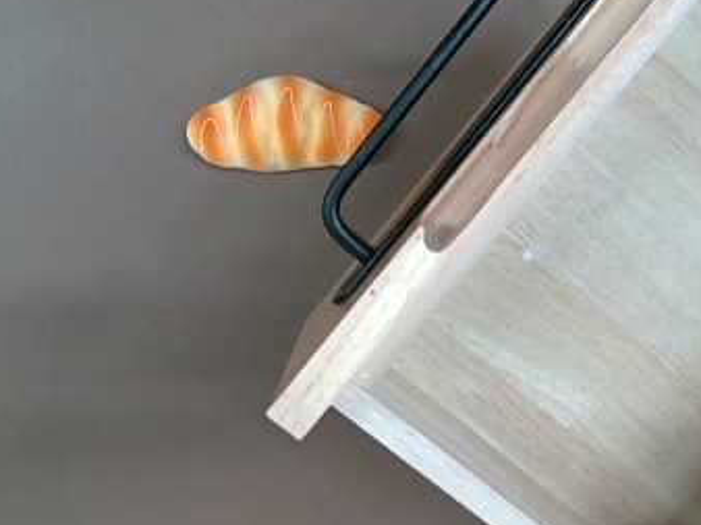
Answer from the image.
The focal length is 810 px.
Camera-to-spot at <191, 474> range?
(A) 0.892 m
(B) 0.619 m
(B)
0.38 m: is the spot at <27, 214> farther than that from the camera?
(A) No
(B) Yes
(B)
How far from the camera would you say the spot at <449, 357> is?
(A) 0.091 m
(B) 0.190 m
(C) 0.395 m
(C)
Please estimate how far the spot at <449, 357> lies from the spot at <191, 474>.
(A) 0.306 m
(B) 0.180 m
(A)
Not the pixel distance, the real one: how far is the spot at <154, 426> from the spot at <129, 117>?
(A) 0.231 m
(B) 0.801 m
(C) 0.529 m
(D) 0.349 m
(A)
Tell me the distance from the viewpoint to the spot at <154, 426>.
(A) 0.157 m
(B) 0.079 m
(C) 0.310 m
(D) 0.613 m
(D)
